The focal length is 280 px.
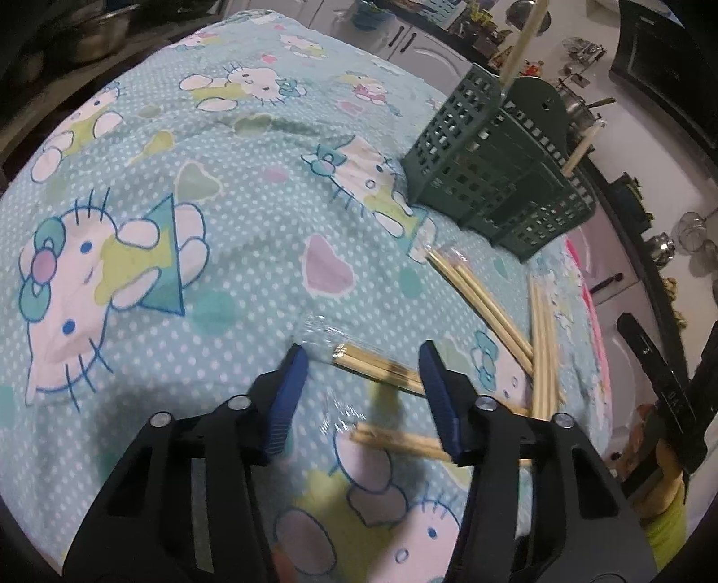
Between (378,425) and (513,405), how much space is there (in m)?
0.116

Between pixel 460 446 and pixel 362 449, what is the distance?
0.059 m

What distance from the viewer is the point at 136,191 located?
0.344ft

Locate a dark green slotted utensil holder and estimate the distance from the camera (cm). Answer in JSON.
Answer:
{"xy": [485, 179], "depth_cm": 19.1}

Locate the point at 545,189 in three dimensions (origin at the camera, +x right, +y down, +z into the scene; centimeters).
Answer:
(16.3, -8.4, 19.0)

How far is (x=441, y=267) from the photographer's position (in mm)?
187

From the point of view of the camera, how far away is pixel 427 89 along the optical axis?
0.464m

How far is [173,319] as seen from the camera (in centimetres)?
9.4

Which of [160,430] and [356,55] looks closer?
[160,430]

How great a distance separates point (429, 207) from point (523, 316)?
0.134 metres

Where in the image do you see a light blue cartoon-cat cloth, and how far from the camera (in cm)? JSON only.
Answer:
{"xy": [202, 188], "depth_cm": 12.6}

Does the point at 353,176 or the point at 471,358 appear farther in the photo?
the point at 353,176

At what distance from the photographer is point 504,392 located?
0.549 ft

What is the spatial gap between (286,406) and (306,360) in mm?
29

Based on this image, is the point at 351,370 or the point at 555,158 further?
the point at 555,158

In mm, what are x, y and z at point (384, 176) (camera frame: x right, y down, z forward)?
(21, -87, 209)

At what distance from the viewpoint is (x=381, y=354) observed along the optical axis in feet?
0.444

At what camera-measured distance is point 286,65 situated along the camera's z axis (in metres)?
0.247

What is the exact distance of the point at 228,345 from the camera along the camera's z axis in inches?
4.03
